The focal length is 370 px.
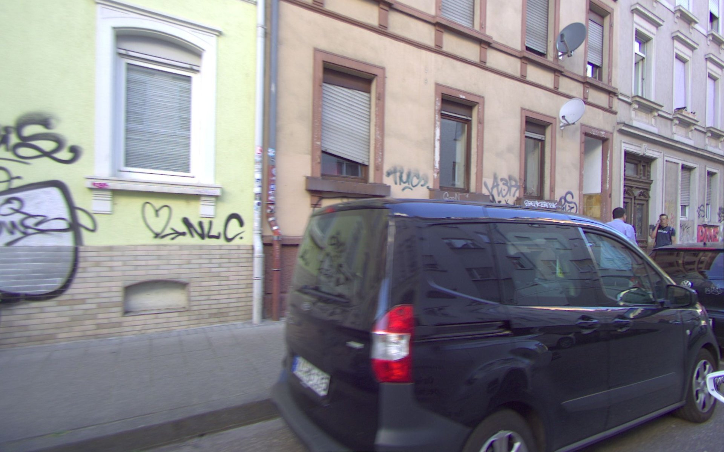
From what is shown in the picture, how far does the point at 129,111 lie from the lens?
4821 millimetres

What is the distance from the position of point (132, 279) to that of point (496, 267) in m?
4.43

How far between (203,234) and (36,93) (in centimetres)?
230

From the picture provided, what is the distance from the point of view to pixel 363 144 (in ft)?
21.5

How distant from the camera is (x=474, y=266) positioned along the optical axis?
6.64 ft

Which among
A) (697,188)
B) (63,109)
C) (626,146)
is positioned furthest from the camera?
(697,188)

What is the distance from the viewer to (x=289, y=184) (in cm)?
565

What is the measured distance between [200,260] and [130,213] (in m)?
0.98

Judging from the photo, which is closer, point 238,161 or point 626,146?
point 238,161

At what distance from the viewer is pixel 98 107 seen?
14.4ft

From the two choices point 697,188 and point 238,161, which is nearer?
point 238,161

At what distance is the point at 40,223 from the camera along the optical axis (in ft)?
13.7

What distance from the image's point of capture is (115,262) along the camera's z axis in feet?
14.7

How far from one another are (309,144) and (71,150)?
2.96 meters

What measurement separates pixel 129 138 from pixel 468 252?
4.83 metres

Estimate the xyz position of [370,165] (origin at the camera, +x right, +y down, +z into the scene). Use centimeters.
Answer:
(10, -105, 644)

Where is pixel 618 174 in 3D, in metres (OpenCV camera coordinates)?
(7.31, -1.52, 10.71)

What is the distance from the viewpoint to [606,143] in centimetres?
1035

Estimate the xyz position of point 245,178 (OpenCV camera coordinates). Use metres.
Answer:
(-1.72, -0.70, 5.35)

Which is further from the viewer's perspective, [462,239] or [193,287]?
[193,287]

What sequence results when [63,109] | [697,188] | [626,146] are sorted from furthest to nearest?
[697,188]
[626,146]
[63,109]

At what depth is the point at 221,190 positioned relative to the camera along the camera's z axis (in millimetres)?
5173

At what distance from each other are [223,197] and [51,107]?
81.0 inches
